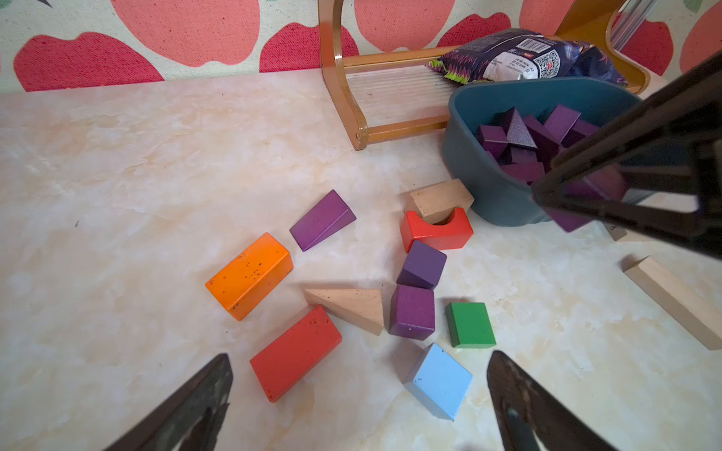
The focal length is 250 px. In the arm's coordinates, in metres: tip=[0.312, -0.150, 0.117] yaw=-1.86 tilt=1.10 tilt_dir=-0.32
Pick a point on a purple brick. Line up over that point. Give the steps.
Purple brick: at (329, 217)
Going straight down, the gripper lands at: (347, 388)
Offset right in the picture: about -0.021 m
Offset up in the picture: about 0.129 m
Picture right, in the arm's axes = (cos(yaw), sin(yaw)) = (cos(-1.86), sin(-1.86)) = (-0.285, -0.958)
Picture up, in the arm's axes = (-sin(yaw), cos(yaw)) = (0.958, -0.285)
Move = offset right * picture right + offset up * picture up = -0.021 * (-0.285, -0.958) + 0.129 * (0.958, -0.285) = (0.130, -0.017) m
New position = tip + move = (0.312, -0.150) + (0.130, -0.017) = (0.442, -0.167) m
Length of the move = sqrt(0.130^2 + (-0.017)^2) = 0.131 m
Lined up before the move (within 0.02 m)? 0.131 >= 0.02, so no
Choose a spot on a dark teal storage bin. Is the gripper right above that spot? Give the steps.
Dark teal storage bin: at (505, 205)
Going straight down, the gripper lands at: (347, 388)
Offset right in the picture: about 0.139 m
Offset up in the picture: about 0.129 m
Picture right, in the arm's axes = (cos(yaw), sin(yaw)) = (cos(-1.86), sin(-1.86)) = (-0.285, -0.958)
Picture up, in the arm's axes = (-sin(yaw), cos(yaw)) = (0.958, -0.285)
Move = offset right * picture right + offset up * picture up = 0.139 * (-0.285, -0.958) + 0.129 * (0.958, -0.285) = (0.084, -0.170) m
New position = tip + move = (0.312, -0.150) + (0.084, -0.170) = (0.396, -0.320) m
Length of the move = sqrt(0.084^2 + (-0.170)^2) = 0.190 m
Lined up (within 0.02 m)? 0.190 >= 0.02, so no
